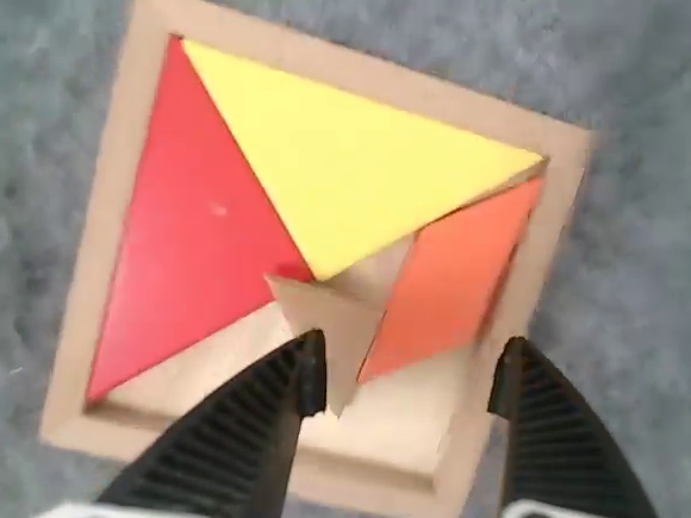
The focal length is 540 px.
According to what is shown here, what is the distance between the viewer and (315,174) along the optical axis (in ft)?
0.46

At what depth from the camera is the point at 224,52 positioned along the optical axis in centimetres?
13.5

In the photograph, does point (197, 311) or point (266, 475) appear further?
point (197, 311)

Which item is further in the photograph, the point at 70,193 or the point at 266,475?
the point at 70,193

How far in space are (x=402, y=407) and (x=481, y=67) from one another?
0.10m

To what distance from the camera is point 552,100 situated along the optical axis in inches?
5.90

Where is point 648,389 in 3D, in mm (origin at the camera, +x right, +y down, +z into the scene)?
(95, 41, 165)

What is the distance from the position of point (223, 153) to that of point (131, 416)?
0.08 meters

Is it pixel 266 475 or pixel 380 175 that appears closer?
pixel 266 475

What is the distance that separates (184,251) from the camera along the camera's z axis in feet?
0.46

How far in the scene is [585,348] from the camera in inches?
6.36

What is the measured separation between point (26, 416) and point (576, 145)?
170 millimetres

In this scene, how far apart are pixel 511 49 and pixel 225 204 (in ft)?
0.29

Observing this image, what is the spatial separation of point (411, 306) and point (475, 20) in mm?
80

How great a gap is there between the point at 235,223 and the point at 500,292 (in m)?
0.07

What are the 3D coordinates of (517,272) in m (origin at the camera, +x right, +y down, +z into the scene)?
(0.048, 0.004, 0.148)

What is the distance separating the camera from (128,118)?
0.447 ft

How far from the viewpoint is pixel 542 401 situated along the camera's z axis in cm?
10.0

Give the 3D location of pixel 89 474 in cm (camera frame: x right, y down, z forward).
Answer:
(-7.4, 6.2, 15.9)

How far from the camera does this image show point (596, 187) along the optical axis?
0.15 metres

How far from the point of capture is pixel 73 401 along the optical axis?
0.15m
